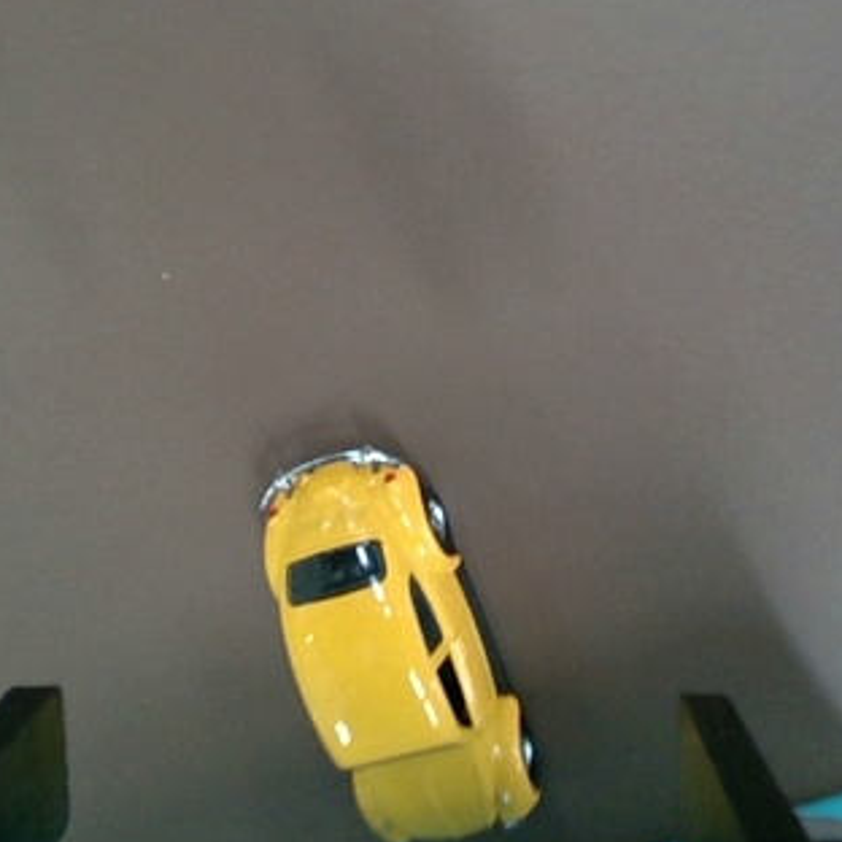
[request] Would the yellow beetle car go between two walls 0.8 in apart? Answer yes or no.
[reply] no
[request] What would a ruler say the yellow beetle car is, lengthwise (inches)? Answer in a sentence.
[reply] The estimated length of the yellow beetle car is 4.1 in.
